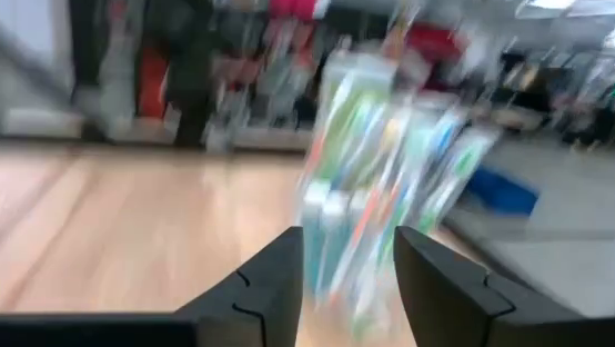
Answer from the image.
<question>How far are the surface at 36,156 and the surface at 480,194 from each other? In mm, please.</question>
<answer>roughly 2960 mm</answer>
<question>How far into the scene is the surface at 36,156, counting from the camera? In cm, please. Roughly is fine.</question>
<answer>roughly 62 cm</answer>
